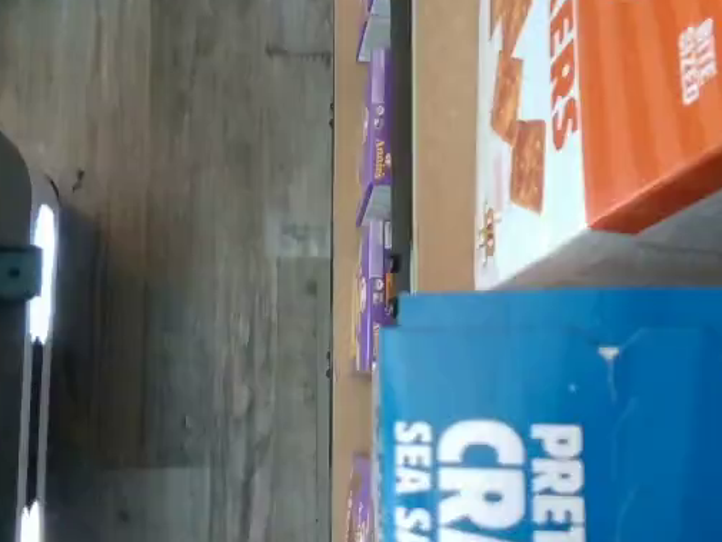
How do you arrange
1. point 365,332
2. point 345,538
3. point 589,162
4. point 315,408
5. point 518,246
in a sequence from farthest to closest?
point 315,408 > point 345,538 > point 365,332 > point 518,246 > point 589,162

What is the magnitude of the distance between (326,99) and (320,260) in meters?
0.211

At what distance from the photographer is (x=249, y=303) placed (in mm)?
1050

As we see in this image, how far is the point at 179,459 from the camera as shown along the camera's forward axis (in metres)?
1.012

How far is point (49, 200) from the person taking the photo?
0.767 metres

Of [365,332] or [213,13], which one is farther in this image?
[213,13]

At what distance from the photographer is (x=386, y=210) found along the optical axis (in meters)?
0.909

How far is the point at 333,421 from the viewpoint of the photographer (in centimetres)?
97.2

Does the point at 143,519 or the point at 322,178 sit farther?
the point at 322,178

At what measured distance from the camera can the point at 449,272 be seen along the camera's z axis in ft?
1.099

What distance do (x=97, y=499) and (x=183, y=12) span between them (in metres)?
0.602

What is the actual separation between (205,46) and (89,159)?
203mm

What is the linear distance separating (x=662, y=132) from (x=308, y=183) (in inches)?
36.69

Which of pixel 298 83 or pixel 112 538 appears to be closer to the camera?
pixel 112 538

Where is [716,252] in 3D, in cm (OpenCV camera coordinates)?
(9.0, -0.5, 21.7)

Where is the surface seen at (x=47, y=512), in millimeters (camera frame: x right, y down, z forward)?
(-351, 271, 992)

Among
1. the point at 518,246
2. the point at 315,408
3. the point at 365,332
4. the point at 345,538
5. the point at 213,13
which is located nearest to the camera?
the point at 518,246

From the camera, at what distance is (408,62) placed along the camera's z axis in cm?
36.3

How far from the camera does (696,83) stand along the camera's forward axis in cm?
14.9

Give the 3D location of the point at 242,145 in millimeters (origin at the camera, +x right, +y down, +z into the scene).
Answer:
(-149, -158, 1083)

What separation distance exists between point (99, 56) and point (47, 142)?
0.411ft

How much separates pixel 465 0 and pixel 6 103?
858mm

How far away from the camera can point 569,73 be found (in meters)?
0.218
